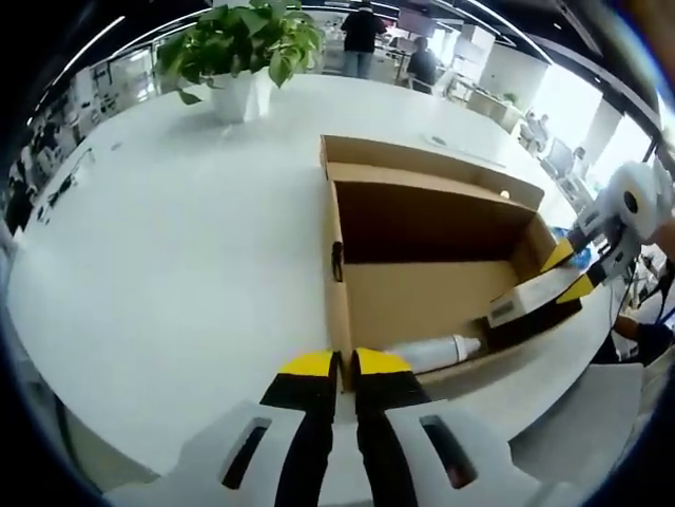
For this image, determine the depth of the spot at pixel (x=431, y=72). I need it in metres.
1.850m or so.
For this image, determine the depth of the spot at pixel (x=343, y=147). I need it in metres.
0.299m or so.
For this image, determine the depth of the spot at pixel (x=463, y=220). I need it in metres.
0.221m or so.
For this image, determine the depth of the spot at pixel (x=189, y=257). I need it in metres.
0.209m or so.
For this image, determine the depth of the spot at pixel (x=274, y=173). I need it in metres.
0.304m or so.
